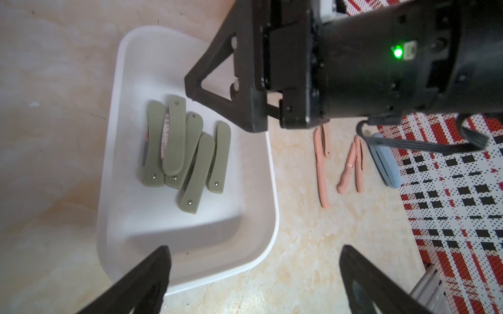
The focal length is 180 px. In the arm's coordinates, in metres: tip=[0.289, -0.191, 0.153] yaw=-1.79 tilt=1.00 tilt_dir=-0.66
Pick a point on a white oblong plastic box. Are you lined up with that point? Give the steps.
White oblong plastic box: at (219, 241)
Spot straight below the gripper: (186, 244)
Gap right in the picture ≈ 0.040 m
Gap up in the picture ≈ 0.002 m
Picture right, in the arm's axes = (cos(yaw), sin(yaw)) = (cos(-1.79), sin(-1.79)) = (-0.217, -0.976)
Picture up, in the arm's axes = (-sin(yaw), cos(yaw)) = (0.976, -0.217)
Move = gap right · picture right + gap up · picture up = 0.040 · (-0.217, -0.976) + 0.002 · (0.976, -0.217) = (-0.007, -0.039) m
Goal = tip + move = (0.289, -0.191) + (-0.007, -0.039) = (0.282, -0.230) m
Length of the move = √((-0.007)² + (-0.039)²) = 0.040 m
Lined up (within 0.02 m)? 0.040 ≥ 0.02, so no
